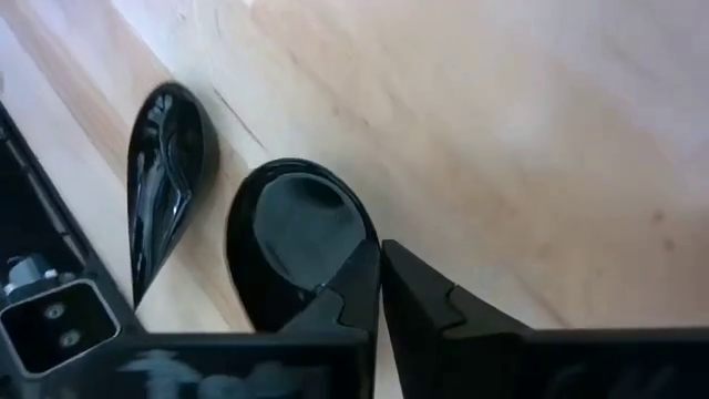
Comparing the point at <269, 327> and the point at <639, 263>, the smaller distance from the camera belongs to the point at <639, 263>.
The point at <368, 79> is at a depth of 10.6 centimetres.
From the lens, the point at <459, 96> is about 9.4 centimetres away.
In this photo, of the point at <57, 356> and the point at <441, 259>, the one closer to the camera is the point at <441, 259>.
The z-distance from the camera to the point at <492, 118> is 9.0 centimetres.
